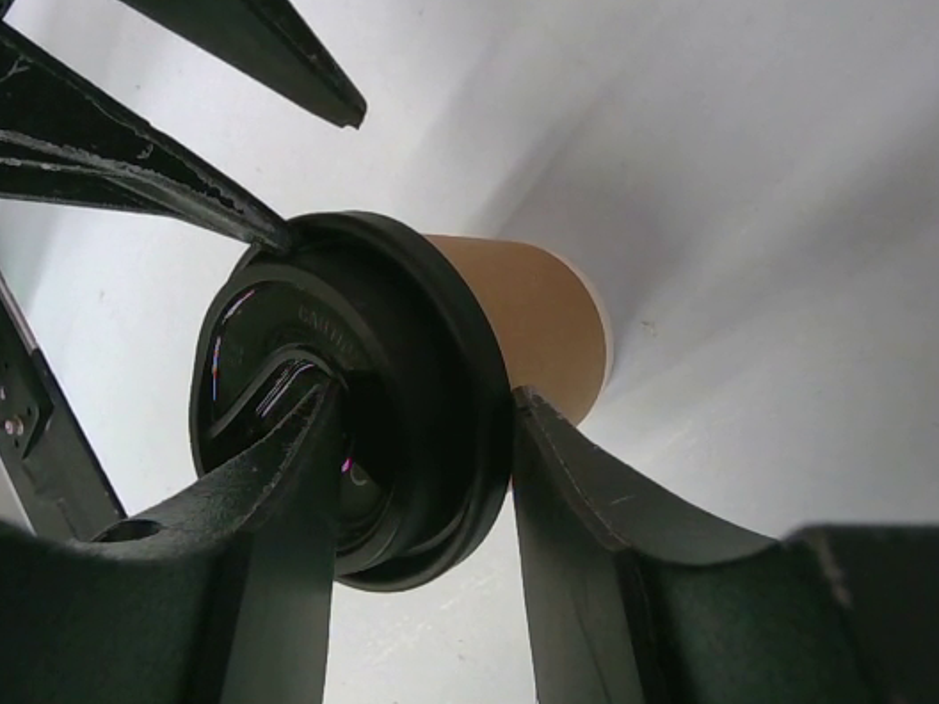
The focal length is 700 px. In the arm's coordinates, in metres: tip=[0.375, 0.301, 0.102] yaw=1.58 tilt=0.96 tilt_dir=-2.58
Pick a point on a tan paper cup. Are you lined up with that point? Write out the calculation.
Tan paper cup: at (546, 315)
Spot straight below the gripper: (429, 398)
Offset right in the picture ~ 0.004 m
Offset up in the picture ~ 0.014 m
Picture right, in the arm's axes = (cos(yaw), sin(yaw)) = (cos(1.58), sin(1.58)) = (-0.009, 1.000)
Picture up, in the arm's axes = (-sin(yaw), cos(yaw)) = (-1.000, -0.009)
Move = offset right * picture right + offset up * picture up = 0.004 * (-0.009, 1.000) + 0.014 * (-1.000, -0.009) = (-0.014, 0.004) m
Goal = tip + move = (0.375, 0.301) + (-0.014, 0.004) = (0.361, 0.305) m
Distance to move = sqrt((-0.014)**2 + 0.004**2) = 0.015 m
Lined up (within 0.02 m)? 0.015 < 0.02, so yes
